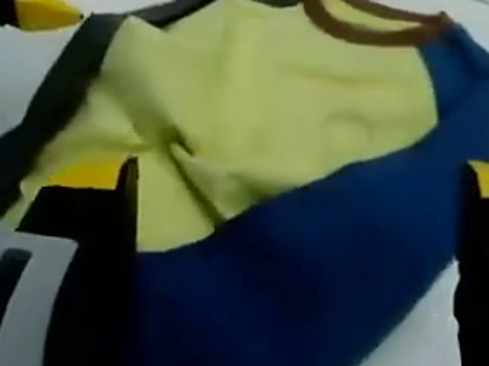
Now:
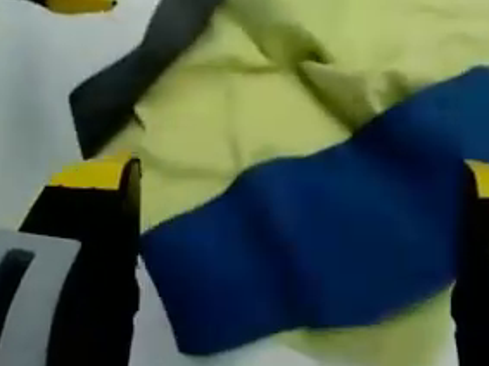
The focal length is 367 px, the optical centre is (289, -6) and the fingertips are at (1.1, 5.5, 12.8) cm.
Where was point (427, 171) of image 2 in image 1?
[299, 277]
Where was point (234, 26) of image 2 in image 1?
[108, 101]
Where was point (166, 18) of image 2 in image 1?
[48, 89]
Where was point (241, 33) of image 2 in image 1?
[115, 108]
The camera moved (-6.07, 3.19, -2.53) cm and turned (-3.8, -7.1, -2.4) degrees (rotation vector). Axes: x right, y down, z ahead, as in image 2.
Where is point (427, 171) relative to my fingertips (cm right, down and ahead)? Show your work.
Match in image 1: (299, 277)
Lens distortion: too large to triangulate
Depth ≈ 15.4 cm
Right of the camera ≈ 6.7 cm
Down from the camera ≈ 8.6 cm
Offset = (right, down, depth) - fingertips = (6.7, 8.6, 15.4) - (1.1, 5.5, 12.8) = (5.6, 3.1, 2.6) cm
If I closed now, would that point be between the fingertips? no
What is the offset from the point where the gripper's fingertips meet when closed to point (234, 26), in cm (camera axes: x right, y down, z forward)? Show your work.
Match in image 1: (108, 101)
Lens distortion: too large to triangulate
Depth ≈ 28.1 cm
Right of the camera = (x - centre x) × depth / focal length = (234 - 289) × 28.1 / 367 = -4.2 cm
Down from the camera = (y - centre y) × depth / focal length = (26 - (-6)) × 28.1 / 367 = 2.5 cm
Offset = (right, down, depth) - fingertips = (-4.2, 2.5, 28.1) - (1.1, 5.5, 12.8) = (-5.3, -3.0, 15.3) cm
If I closed now, would that point be between the fingertips? no
